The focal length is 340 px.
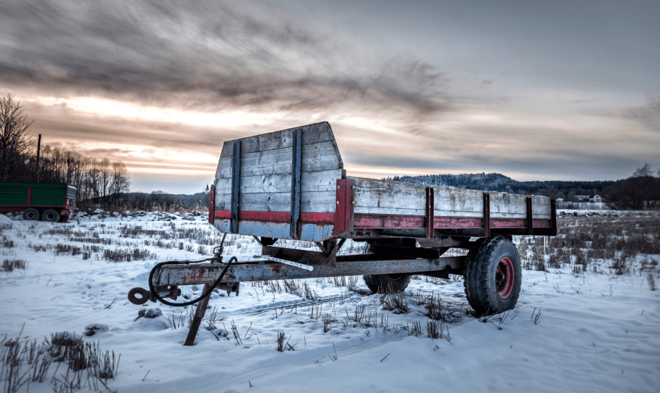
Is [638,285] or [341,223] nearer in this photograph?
[341,223]

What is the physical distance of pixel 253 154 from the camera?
12.6 feet

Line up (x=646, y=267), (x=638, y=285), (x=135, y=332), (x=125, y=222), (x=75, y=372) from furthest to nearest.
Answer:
(x=125, y=222) → (x=646, y=267) → (x=638, y=285) → (x=135, y=332) → (x=75, y=372)

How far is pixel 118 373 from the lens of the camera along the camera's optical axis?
9.43ft

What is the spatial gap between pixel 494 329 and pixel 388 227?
2152 mm

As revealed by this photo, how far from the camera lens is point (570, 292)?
20.8ft

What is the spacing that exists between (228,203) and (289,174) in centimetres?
108

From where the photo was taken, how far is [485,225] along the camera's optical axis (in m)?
4.72

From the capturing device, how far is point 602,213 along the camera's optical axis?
155ft

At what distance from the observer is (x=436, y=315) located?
15.3 feet

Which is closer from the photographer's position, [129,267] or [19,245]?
[129,267]

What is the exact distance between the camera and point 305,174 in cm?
329

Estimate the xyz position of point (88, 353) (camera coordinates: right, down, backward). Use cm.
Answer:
(-228, 148, -321)

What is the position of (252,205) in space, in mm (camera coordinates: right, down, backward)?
(-869, 97, -3803)

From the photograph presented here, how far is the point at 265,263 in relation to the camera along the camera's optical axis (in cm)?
348

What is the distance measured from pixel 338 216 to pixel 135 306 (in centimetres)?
365

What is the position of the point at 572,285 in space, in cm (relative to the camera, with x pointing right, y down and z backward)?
(497, 182, -699)

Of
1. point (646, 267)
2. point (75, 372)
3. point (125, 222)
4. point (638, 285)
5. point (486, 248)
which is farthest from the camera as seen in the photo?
point (125, 222)

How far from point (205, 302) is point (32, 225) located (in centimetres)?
2088

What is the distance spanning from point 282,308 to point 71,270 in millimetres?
4969

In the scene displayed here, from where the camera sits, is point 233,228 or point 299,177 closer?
point 299,177

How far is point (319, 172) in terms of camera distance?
10.3ft

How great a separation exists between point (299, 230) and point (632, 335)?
13.8 feet
